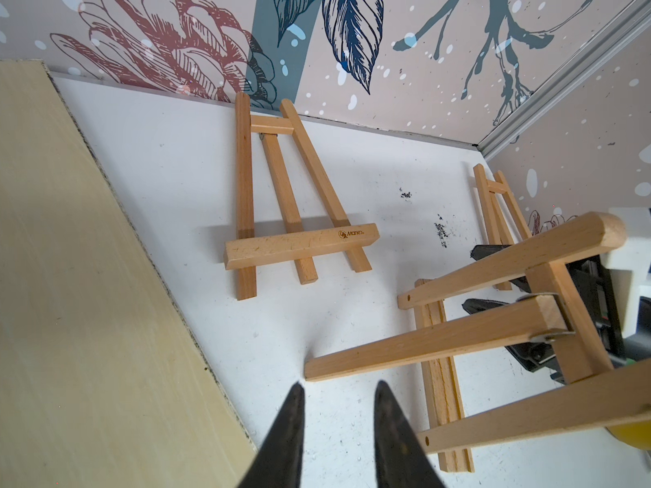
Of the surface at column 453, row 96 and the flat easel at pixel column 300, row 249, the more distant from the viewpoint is the surface at column 453, row 96.
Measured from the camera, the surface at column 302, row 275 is 34 centimetres away.
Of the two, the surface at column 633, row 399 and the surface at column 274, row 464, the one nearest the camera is the surface at column 274, row 464.
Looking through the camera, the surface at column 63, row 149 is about 28 centimetres away.
